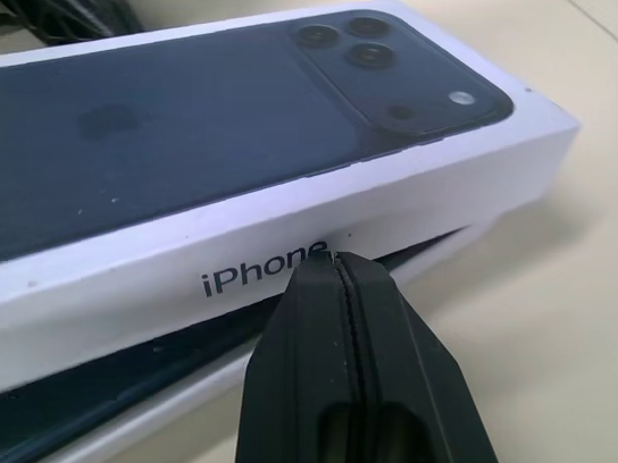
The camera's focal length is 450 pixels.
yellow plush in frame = no
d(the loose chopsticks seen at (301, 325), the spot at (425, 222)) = not in this picture
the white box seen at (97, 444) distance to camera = 0.093 m
